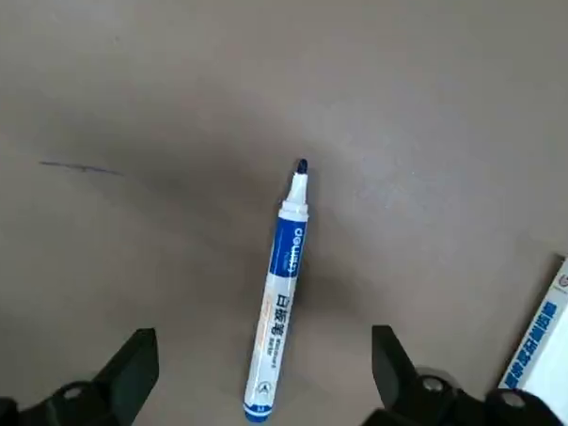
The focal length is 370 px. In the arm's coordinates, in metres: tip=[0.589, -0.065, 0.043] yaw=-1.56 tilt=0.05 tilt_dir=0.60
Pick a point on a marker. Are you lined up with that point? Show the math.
Marker: pixel (278, 317)
Spot straight below the gripper: (272, 307)
Offset right in the picture ≈ 0.003 m
Offset up in the picture ≈ -0.005 m
Picture right, in the arm's axes = (cos(yaw), sin(yaw)) = (cos(-1.56), sin(-1.56)) = (0.011, -1.000)
Picture up, in the arm's axes = (-sin(yaw), cos(yaw)) = (1.000, 0.011)
Move = offset right × picture right + offset up × picture up = 0.003 × (0.011, -1.000) + (-0.005) × (1.000, 0.011) = (-0.005, -0.003) m
New position = tip + move = (0.589, -0.065) + (-0.005, -0.003) = (0.584, -0.068) m
Length of the move = √((-0.005)² + (-0.003)²) = 0.006 m
Lined up (within 0.02 m)? 0.006 < 0.02, so yes
